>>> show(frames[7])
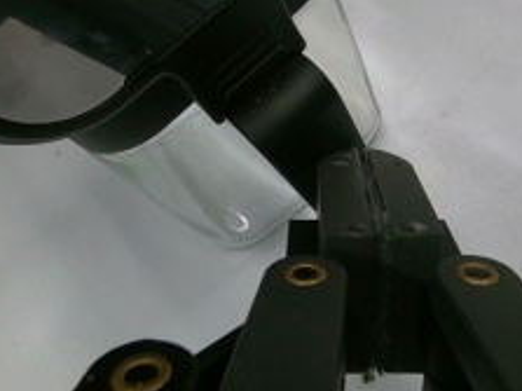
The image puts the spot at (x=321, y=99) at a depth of 8.5 cm.
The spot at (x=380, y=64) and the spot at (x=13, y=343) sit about 16.3 cm from each other.
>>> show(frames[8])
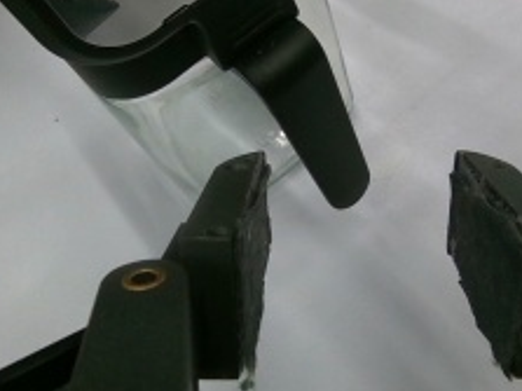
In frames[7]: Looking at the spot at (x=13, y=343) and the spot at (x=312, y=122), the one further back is the spot at (x=13, y=343).
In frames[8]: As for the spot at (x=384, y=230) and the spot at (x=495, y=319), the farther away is the spot at (x=384, y=230).
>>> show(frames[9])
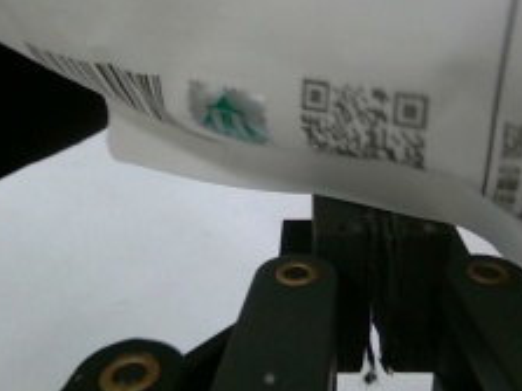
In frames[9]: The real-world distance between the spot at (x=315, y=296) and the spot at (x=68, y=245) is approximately 26.2 cm.
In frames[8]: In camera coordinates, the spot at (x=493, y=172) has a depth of 8.6 cm.
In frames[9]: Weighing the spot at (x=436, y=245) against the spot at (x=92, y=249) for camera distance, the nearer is the spot at (x=436, y=245).
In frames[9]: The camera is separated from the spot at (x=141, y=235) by 29.5 cm.
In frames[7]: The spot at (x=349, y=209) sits 7.8 cm from the camera.
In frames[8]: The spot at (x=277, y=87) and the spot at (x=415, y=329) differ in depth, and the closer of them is the spot at (x=277, y=87).
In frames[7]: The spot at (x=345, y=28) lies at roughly 19.2 cm from the camera.
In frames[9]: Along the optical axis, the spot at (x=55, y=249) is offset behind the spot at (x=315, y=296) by 23.4 cm.
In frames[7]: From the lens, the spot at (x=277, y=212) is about 17.0 cm away.
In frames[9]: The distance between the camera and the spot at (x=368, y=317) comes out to 8.4 cm.
